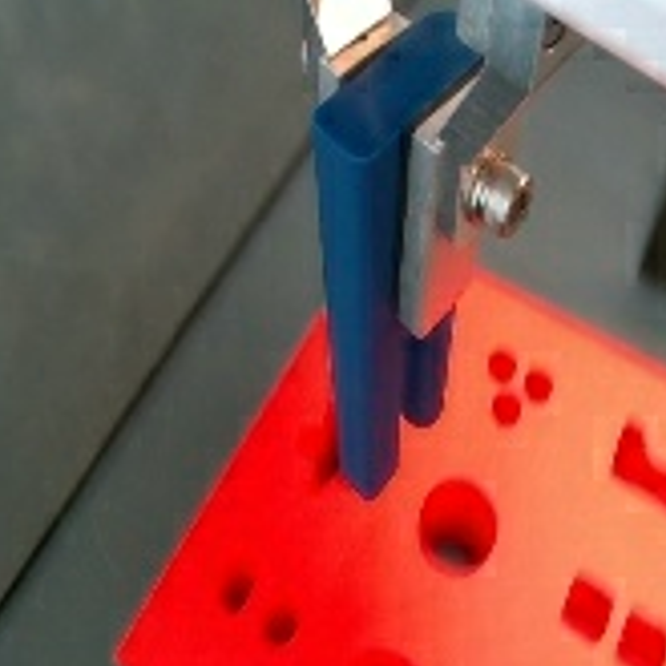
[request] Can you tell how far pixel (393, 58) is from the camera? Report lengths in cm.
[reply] 13.4 cm.
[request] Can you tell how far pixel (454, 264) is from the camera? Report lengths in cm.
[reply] 13.3 cm.
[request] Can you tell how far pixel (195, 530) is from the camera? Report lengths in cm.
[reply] 29.6 cm.
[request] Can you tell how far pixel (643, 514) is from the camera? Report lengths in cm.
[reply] 28.4 cm.
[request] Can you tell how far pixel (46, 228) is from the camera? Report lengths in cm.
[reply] 36.3 cm.
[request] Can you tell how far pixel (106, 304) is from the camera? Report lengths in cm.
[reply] 37.9 cm.
